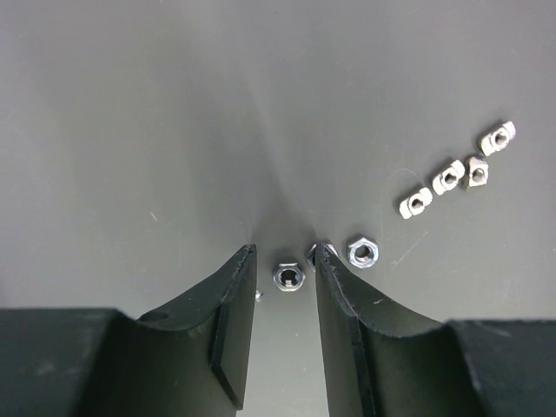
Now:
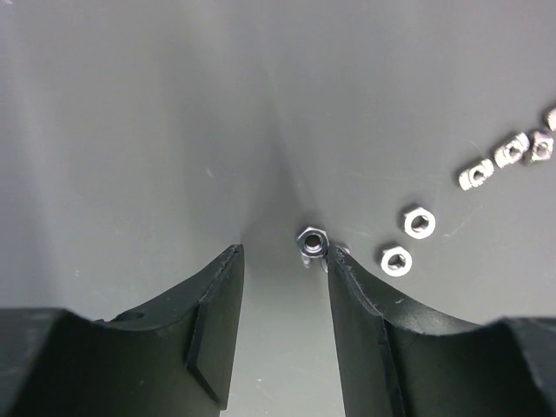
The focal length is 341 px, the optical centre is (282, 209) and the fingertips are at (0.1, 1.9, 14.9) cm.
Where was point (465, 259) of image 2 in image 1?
[414, 285]
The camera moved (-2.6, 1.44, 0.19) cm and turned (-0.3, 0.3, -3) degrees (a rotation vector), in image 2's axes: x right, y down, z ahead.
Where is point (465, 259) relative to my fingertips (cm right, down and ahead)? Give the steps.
Match in image 1: (414, 285)
Lens distortion: small
With the camera's turn undone = (414, 285) rotated by (0.3, -0.3, 3) degrees = (408, 290)
Disparity in x = 408 - 465 = -57 px
Pixels from centre = 408 - 282 = 126 px
Depth = (focal length · move right - pixels from centre · move ahead) / disparity = (341 · (-2.6) - 126 · 0.19) / (-57) = (-886.6 - 23.94) / (-57) = -910.54 / (-57) = 16.0 cm
Right of the camera = (x - centre x) · depth / focal length = (465 - 282) · 16.0 / 341 = 8.6 cm
Down from the camera = (y - centre y) · depth / focal length = (259 - 209) · 16.0 / 341 = 2.3 cm
Offset = (right, down, depth) - fingertips = (8.6, 2.3, 16.0) - (0.1, 1.9, 14.9) = (8.5, 0.4, 1.1) cm
Between the fingers? no
